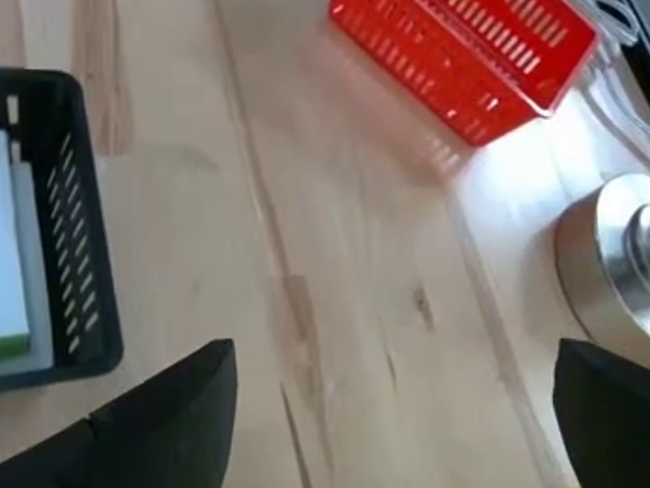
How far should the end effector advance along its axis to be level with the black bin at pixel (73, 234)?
About 10.9cm along the axis.
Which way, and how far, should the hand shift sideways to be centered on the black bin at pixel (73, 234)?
Just about 10.8cm left.
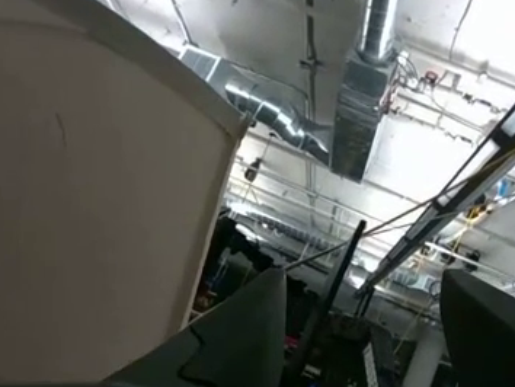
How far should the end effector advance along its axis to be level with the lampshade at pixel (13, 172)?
About 8.4cm along the axis.
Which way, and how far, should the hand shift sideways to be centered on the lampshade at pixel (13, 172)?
Just about 13.5cm left.
